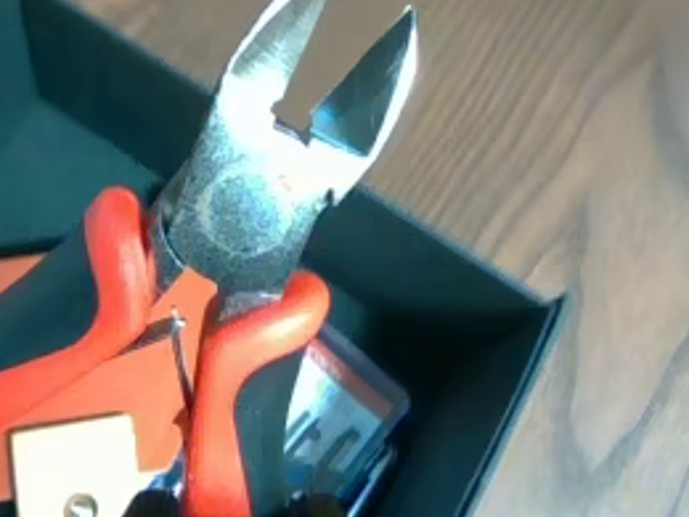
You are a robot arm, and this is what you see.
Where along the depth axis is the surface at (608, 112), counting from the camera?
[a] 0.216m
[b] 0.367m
b
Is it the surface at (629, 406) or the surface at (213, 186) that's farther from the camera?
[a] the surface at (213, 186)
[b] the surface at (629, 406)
b
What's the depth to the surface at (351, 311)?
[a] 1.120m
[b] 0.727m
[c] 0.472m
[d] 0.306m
d
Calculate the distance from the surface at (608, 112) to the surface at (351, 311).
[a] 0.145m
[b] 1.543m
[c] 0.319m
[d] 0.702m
a
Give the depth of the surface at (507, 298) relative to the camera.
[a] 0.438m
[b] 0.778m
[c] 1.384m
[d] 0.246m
d
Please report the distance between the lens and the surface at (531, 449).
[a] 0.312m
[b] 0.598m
a
